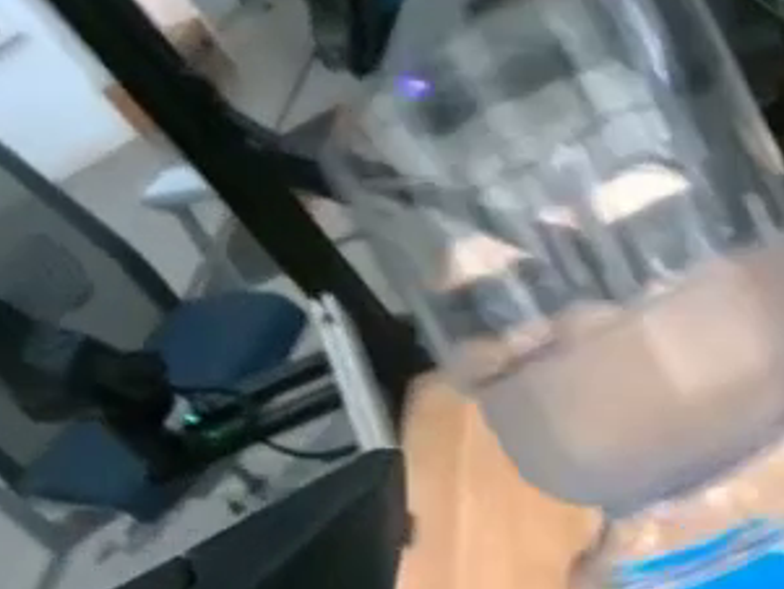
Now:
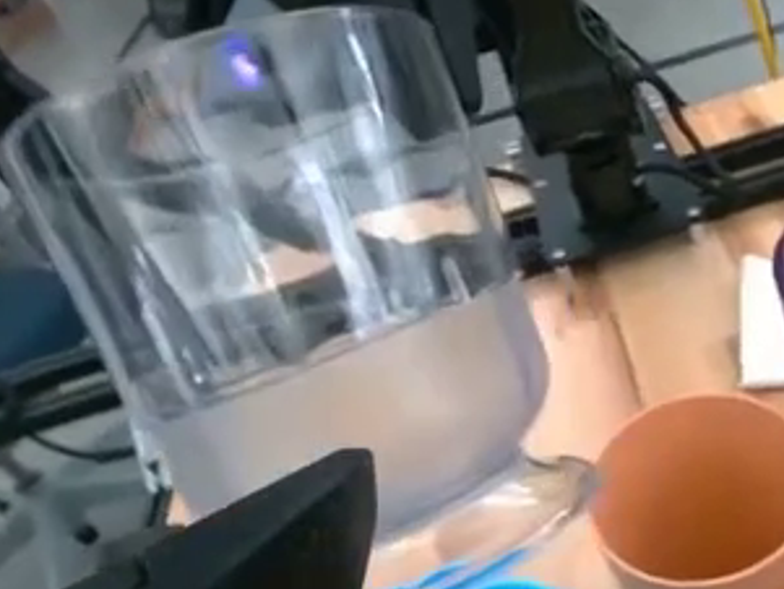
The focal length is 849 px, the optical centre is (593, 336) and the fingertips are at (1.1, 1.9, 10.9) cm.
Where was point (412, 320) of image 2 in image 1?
[720, 262]
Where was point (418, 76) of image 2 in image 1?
[687, 20]
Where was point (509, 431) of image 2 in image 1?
out of view
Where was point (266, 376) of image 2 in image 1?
[580, 330]
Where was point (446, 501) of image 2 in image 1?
[752, 451]
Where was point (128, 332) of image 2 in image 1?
[452, 309]
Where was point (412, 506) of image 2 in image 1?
[719, 457]
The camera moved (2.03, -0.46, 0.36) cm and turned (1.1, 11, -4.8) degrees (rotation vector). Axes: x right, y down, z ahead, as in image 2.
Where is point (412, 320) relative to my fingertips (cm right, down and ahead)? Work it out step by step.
Same point in image 1: (720, 262)
Lens distortion: small
With the camera's turn undone = (720, 262) rotated by (-1.1, -11, 4.8) degrees = (561, 283)
Parallax in x = 561 - 412 = 149 px
Pixels from centre = 561 - 593 = -32 px
Depth = (focal length · move right - pixels from centre · move ahead) / parallax = (849 · 2.03 - (-32) · 0.36) / 149 = (1723.47 - (-11.52)) / 149 = 1734.99 / 149 = 11.6 cm
Right of the camera = (x - centre x) · depth / focal length = (412 - 593) · 11.6 / 849 = -2.5 cm
Down from the camera = (y - centre y) · depth / focal length = (320 - 336) · 11.6 / 849 = -0.2 cm
From the fingertips = (right, down, depth) - fingertips = (-2.5, -0.2, 11.6) - (1.1, 1.9, 10.9) = (-3.6, -2.1, 0.7) cm
Between the fingers? maybe
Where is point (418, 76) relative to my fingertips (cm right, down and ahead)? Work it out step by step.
Same point in image 1: (687, 20)
Lens distortion: small
With the camera's turn undone = (687, 20) rotated by (-1.1, -11, 4.8) degrees = (549, 42)
Parallax in x = 549 - 418 = 131 px
Pixels from centre = 549 - 593 = -44 px
Depth = (focal length · move right - pixels from centre · move ahead) / parallax = (849 · 2.03 - (-44) · 0.36) / 131 = (1723.47 - (-15.84)) / 131 = 1739.31 / 131 = 13.3 cm
Right of the camera = (x - centre x) · depth / focal length = (418 - 593) · 13.3 / 849 = -2.7 cm
Down from the camera = (y - centre y) · depth / focal length = (76 - 336) · 13.3 / 849 = -4.1 cm
From the fingertips = (right, down, depth) - fingertips = (-2.7, -4.1, 13.3) - (1.1, 1.9, 10.9) = (-3.8, -6.0, 2.4) cm
Between the fingers? no
